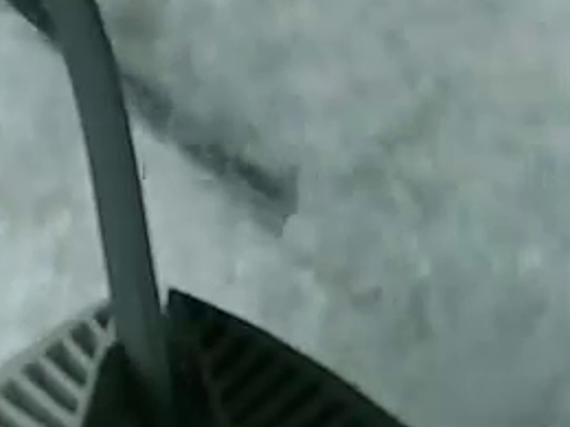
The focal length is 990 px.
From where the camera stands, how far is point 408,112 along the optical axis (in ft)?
0.571

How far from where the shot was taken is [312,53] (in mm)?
165

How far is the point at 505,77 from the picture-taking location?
0.566 feet

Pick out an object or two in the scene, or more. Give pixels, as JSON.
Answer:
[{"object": "black rubber cord", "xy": [84, 88]}]

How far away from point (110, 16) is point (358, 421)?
8.3 centimetres

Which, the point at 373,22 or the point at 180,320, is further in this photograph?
the point at 373,22

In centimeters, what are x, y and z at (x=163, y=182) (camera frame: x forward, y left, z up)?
(17.5, 2.2, 0.5)

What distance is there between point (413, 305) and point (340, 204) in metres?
0.030

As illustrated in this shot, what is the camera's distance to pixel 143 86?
0.164 m

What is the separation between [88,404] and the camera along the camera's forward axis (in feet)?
0.336

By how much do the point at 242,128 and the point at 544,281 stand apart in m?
0.071

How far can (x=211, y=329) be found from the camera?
0.393 feet

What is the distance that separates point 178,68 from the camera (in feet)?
0.534

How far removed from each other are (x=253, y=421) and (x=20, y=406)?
0.024m

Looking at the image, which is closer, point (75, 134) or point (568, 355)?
point (75, 134)

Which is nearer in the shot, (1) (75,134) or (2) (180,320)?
(2) (180,320)

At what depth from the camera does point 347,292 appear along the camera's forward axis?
19.5 centimetres

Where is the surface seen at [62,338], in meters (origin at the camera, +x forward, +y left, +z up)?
(0.112, 0.025, -0.014)
